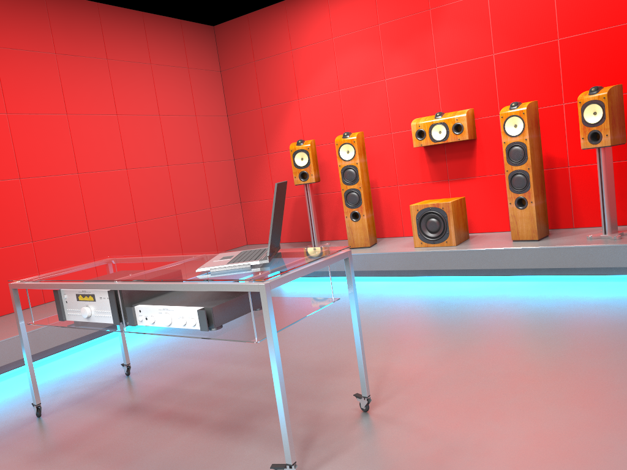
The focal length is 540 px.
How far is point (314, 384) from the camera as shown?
258 centimetres

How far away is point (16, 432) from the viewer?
2.50 metres

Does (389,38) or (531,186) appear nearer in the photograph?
(531,186)

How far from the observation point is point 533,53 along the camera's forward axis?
4354 mm

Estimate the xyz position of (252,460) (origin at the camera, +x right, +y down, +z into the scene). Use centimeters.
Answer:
(-22, 81, 196)

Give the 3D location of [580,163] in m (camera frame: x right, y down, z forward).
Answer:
(2.12, -0.57, 4.31)

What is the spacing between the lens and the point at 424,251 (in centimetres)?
431

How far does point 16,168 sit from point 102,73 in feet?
4.01

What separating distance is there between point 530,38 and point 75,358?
163 inches

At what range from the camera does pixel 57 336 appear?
11.7 ft

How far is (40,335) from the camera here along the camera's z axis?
3.47m

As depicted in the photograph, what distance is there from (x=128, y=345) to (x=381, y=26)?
353 centimetres

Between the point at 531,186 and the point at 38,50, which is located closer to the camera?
the point at 531,186

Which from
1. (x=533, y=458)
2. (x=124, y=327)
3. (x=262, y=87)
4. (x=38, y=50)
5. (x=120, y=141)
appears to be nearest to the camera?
(x=533, y=458)

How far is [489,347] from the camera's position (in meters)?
2.74

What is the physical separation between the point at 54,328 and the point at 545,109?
13.1 feet

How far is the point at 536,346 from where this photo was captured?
267 cm

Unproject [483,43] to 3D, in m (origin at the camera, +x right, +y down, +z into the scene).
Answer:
(1.42, -1.60, 4.55)

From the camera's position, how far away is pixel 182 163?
5.60m

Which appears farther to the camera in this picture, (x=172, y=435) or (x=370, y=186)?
(x=370, y=186)

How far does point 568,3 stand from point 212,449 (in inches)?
160

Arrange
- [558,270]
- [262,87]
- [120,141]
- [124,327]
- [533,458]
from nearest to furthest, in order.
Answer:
[533,458] < [124,327] < [558,270] < [120,141] < [262,87]

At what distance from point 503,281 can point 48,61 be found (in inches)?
158
